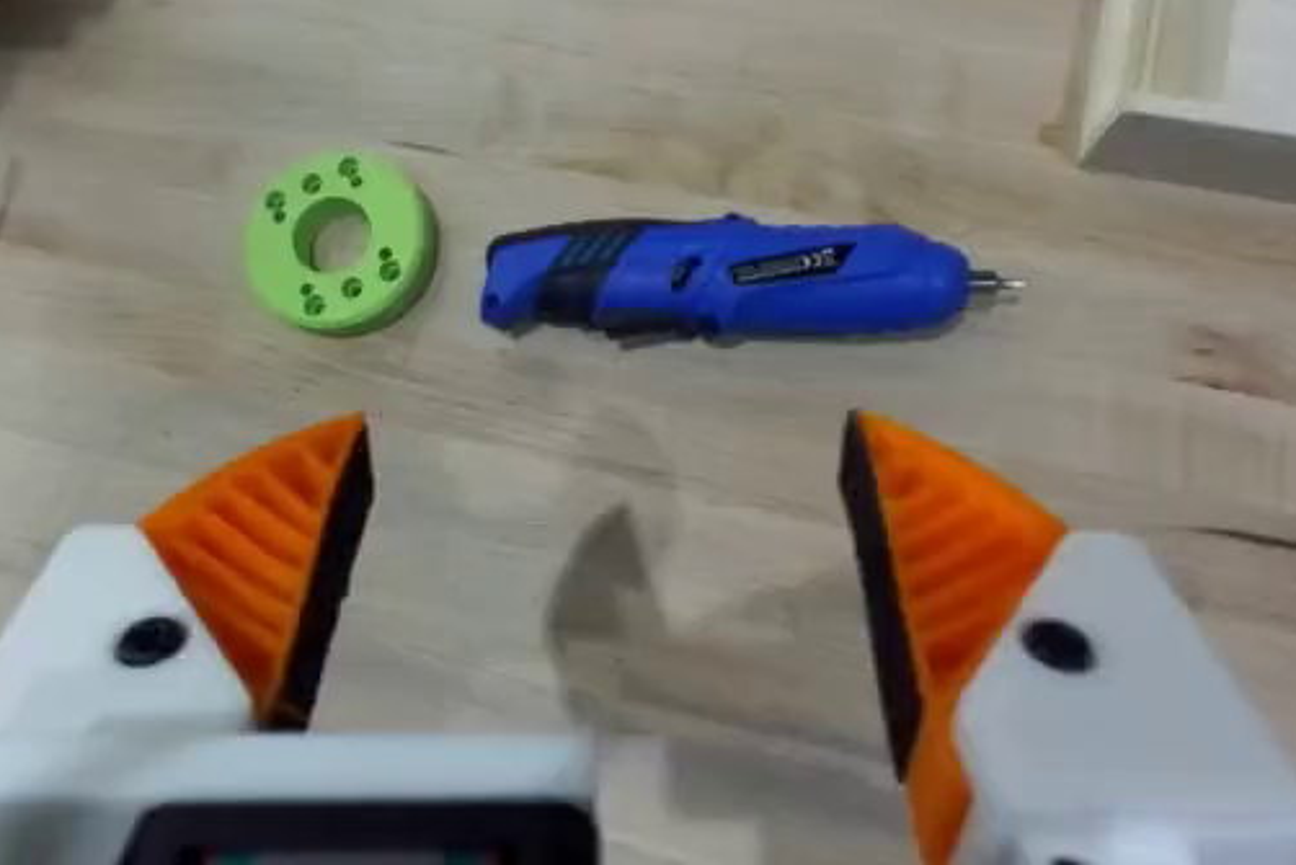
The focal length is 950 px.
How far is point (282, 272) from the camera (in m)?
0.44
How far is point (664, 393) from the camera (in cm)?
42.3
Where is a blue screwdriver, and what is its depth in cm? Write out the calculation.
Pixel: (724, 277)
Endpoints: (480, 285), (991, 272)
Span in pixels = sqrt((991 - 480)**2 + (285 - 272)**2) = 511 px
Real span ~ 22.0 cm
Depth = focal length * real span / span in pixels = 950 * 22.0 / 511 = 40.9 cm
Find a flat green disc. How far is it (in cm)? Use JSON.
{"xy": [339, 244], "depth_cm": 45.8}
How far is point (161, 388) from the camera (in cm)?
45.8
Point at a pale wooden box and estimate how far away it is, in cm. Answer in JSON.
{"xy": [1240, 42], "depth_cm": 37.1}
